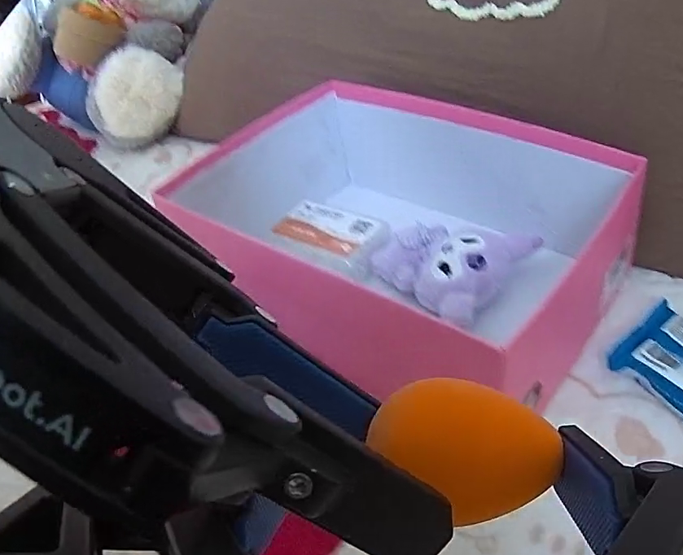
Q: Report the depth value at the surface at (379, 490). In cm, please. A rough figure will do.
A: About 11 centimeters
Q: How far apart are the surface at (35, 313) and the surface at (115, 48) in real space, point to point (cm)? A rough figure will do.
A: About 72 centimeters
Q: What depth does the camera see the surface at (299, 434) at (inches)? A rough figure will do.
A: About 4 inches
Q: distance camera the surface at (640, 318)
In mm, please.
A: About 403 millimeters
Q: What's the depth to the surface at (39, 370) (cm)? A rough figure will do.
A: About 7 centimeters
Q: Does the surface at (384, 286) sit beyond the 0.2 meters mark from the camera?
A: Yes
